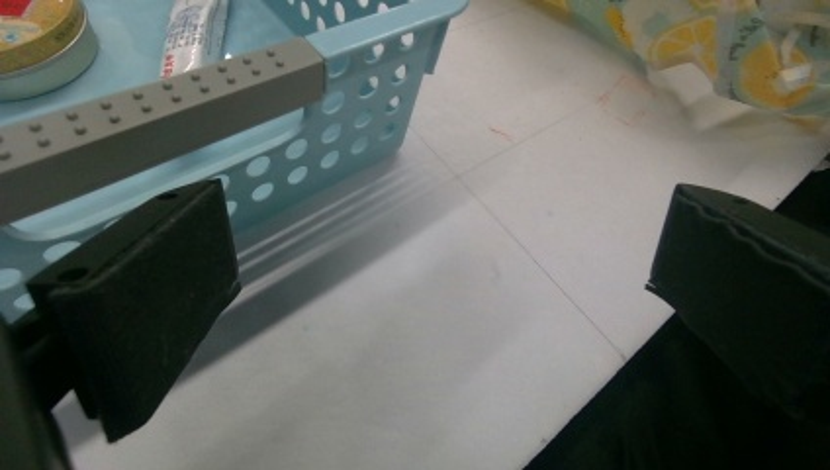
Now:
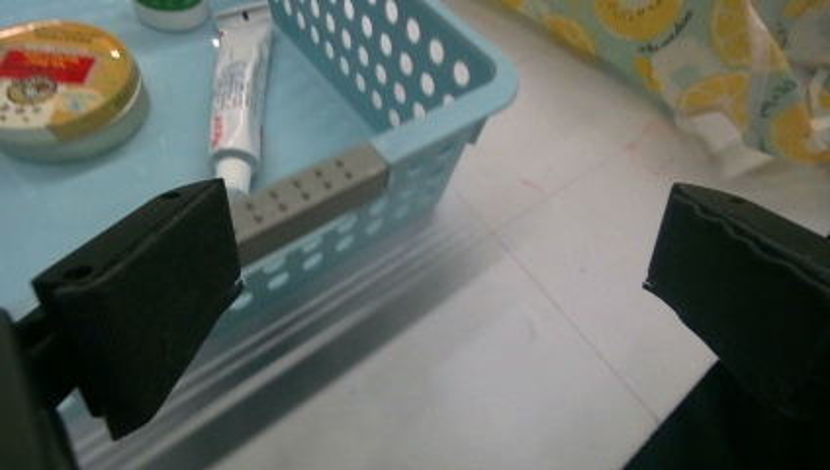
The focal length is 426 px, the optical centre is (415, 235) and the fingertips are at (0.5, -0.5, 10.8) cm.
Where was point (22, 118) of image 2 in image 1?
out of view
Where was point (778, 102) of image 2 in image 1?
[746, 43]
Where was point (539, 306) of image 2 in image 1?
[504, 247]
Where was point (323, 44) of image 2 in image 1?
out of view
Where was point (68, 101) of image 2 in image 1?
[3, 32]
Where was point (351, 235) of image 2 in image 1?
[304, 167]
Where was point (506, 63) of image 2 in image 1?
out of view
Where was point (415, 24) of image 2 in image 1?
out of view
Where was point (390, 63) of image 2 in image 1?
out of view
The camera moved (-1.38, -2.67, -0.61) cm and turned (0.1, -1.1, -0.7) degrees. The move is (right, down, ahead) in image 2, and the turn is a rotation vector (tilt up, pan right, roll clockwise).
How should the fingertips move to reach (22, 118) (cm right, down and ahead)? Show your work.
Match in image 1: out of view, so can't triangulate
Depth ≈ 17.3 cm
Right of the camera = (x - centre x) · depth / focal length = (22 - 415) · 17.3 / 426 = -16.0 cm
Down from the camera = (y - centre y) · depth / focal length = (118 - 235) · 17.3 / 426 = -4.8 cm
Offset = (right, down, depth) - fingertips = (-16.0, -4.8, 17.3) - (0.5, -0.5, 10.8) = (-16.5, -4.3, 6.5) cm
Between the fingers? no
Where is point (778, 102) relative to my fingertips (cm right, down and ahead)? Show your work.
Match in image 1: (746, 43)
Lens distortion: small
With the camera's turn undone = (746, 43) rotated by (-0.1, 1.1, 0.7) degrees = (761, 45)
Shift in y = 45 - 102 = -57 px
Pixels from centre = 45 - 235 = -190 px
Depth = (focal length · move down - pixels from centre · move ahead) / shift = (426 · (-2.67) - (-190) · (-0.61)) / (-57) = (-1137.42 - 115.9) / (-57) = -1253.32 / (-57) = 22.0 cm
Right of the camera ≈ 18.9 cm
Down from the camera ≈ -6.9 cm
Offset = (right, down, depth) - fingertips = (18.9, -6.9, 22.0) - (0.5, -0.5, 10.8) = (18.4, -6.4, 11.2) cm
Between the fingers? no
